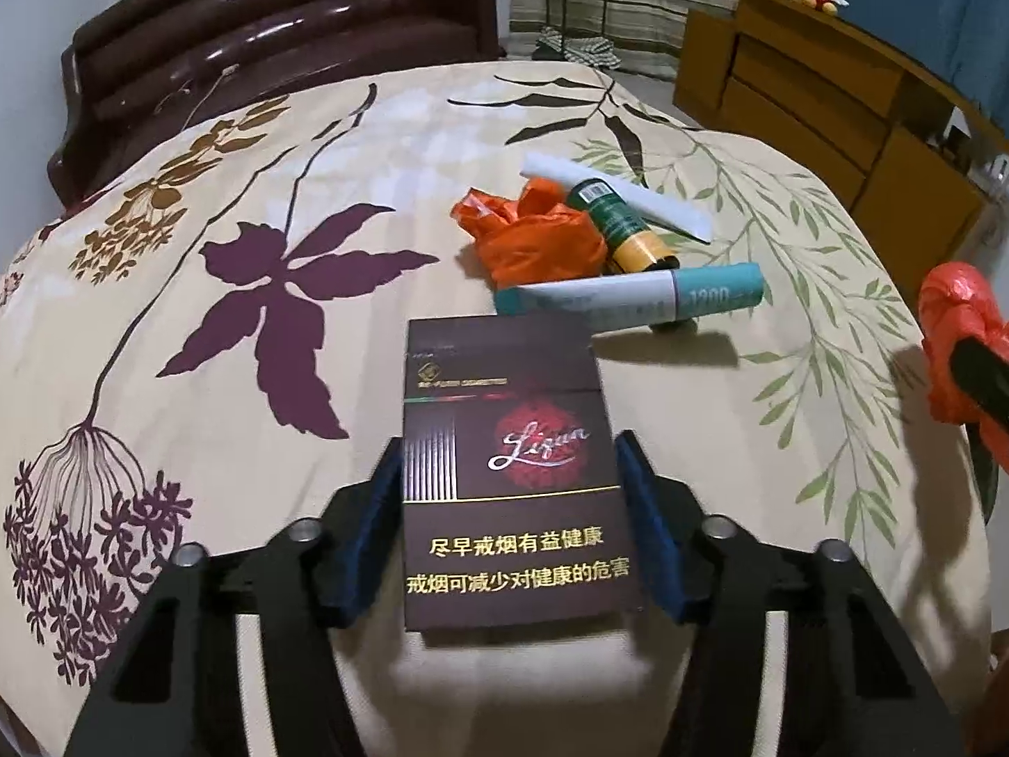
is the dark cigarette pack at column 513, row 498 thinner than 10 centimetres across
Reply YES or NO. YES.
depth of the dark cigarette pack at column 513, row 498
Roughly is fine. 9 centimetres.
